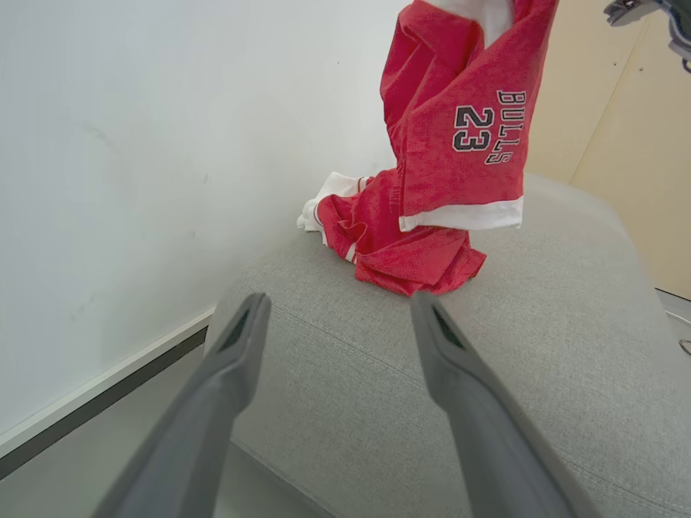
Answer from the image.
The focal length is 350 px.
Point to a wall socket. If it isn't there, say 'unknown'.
unknown
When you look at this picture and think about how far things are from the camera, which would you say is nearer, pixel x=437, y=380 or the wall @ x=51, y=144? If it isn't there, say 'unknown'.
pixel x=437, y=380
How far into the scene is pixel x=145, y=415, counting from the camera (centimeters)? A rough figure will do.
56 cm
